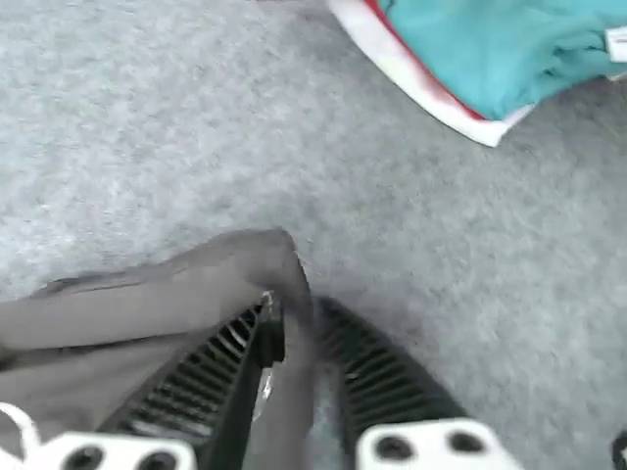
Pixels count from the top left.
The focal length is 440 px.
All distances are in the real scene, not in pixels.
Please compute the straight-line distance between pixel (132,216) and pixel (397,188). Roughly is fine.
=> 6 inches
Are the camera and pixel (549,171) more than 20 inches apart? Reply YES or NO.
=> NO
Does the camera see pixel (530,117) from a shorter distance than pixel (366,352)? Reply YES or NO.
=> NO
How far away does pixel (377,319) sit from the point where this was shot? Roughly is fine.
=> 9 inches
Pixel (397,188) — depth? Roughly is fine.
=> 10 inches
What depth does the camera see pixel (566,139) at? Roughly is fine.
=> 10 inches
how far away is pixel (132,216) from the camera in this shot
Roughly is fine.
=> 10 inches
